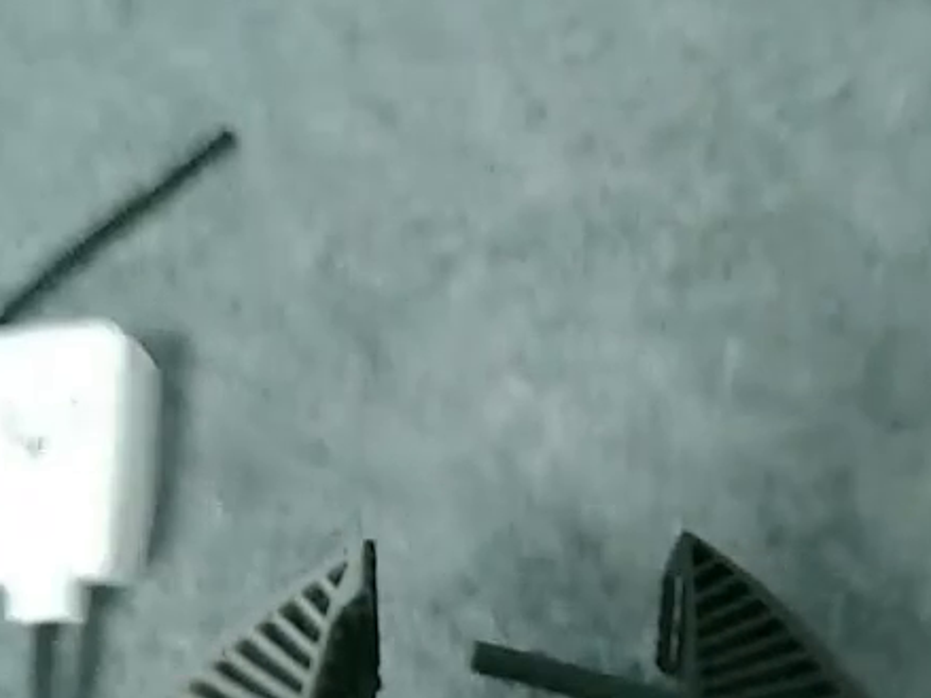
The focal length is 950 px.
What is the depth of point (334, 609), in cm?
10.8
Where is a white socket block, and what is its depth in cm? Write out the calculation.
Pixel: (58, 467)
Edges: (50, 619), (63, 323)
Apparent size = sqrt((63 - 50)^2 + (619 - 323)^2) = 296 px
Physical size ≈ 5.6 cm
Distance from the camera = focal length * physical size / apparent size = 950 * 5.6 / 296 = 18.0 cm
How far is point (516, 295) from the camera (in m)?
0.205
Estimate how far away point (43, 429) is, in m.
0.180
